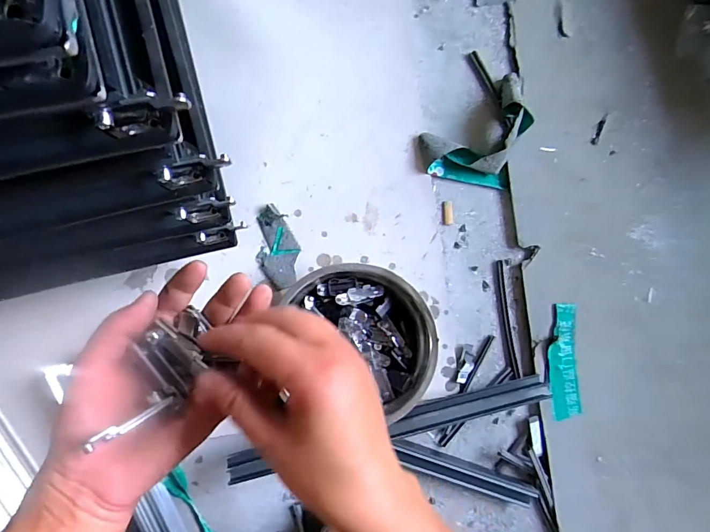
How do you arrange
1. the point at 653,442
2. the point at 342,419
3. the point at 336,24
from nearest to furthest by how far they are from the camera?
the point at 342,419 < the point at 336,24 < the point at 653,442

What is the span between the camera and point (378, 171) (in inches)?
21.03

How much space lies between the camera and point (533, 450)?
0.541 metres

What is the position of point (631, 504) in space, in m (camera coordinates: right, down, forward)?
(0.361, 0.311, 0.561)

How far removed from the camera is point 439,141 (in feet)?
1.743

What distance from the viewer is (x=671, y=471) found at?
64.4 centimetres

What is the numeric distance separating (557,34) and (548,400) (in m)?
0.470

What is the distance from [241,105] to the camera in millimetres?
515

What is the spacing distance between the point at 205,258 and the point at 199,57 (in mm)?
234

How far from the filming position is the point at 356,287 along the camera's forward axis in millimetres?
492

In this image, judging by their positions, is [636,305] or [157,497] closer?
[157,497]

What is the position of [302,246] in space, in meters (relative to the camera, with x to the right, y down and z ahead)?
(-0.064, -0.023, 0.522)

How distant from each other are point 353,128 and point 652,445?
2.182ft

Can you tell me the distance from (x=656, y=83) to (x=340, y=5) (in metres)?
0.428

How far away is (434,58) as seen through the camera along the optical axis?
550mm

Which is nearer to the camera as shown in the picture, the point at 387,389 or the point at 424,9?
the point at 387,389

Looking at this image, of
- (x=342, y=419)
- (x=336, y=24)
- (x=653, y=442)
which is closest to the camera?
(x=342, y=419)

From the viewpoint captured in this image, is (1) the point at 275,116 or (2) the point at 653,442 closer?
(1) the point at 275,116

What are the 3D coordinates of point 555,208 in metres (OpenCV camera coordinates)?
(0.259, -0.074, 0.556)

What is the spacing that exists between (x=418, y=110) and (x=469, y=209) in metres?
0.142

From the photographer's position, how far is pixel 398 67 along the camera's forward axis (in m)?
0.539

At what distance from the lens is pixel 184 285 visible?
0.281m

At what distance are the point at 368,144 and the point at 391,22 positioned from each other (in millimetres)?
159
